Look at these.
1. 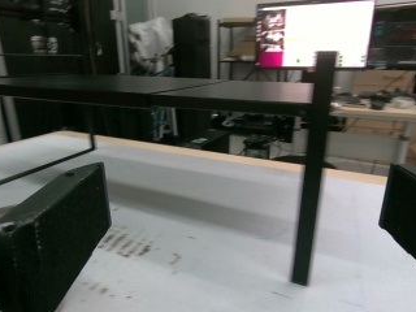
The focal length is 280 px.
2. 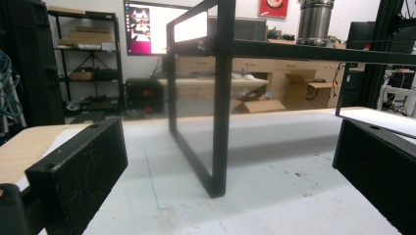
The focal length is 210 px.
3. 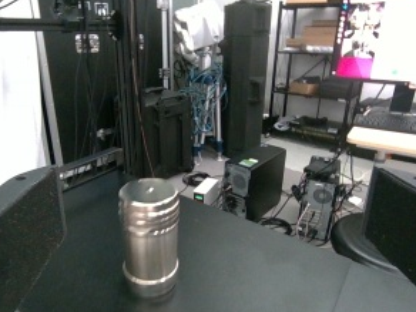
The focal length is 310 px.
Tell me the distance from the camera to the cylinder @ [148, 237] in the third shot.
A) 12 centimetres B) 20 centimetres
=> B
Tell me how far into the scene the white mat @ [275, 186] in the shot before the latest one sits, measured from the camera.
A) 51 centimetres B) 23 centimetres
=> B
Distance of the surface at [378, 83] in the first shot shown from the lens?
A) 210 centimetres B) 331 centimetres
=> A
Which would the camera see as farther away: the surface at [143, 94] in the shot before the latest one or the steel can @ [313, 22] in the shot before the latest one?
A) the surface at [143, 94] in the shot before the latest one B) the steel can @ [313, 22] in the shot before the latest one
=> A
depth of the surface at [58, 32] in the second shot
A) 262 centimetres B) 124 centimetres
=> A
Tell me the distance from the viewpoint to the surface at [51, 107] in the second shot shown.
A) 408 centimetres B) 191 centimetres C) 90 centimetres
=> B
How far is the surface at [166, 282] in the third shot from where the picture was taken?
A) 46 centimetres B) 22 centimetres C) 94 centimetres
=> B
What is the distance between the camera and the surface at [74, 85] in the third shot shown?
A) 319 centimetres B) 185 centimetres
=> B
